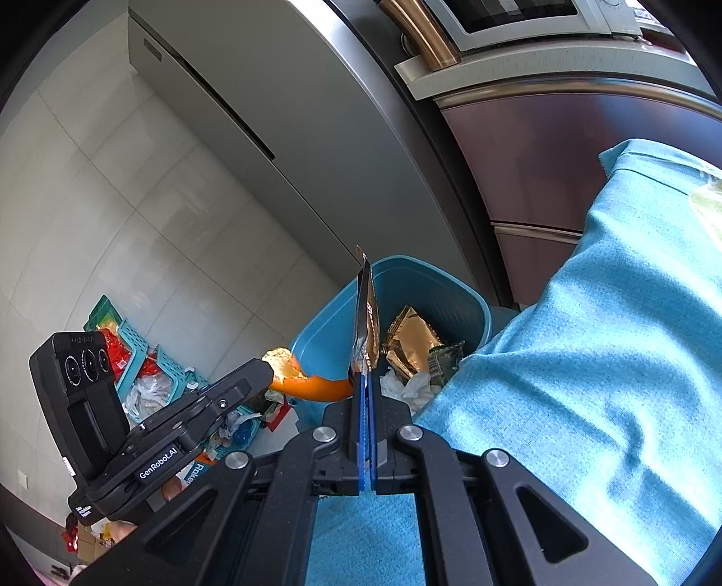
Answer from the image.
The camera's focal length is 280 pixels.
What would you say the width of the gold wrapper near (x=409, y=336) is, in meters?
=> 0.066 meters
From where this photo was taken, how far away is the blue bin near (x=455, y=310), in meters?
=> 0.276 meters
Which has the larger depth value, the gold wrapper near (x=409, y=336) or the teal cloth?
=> the gold wrapper
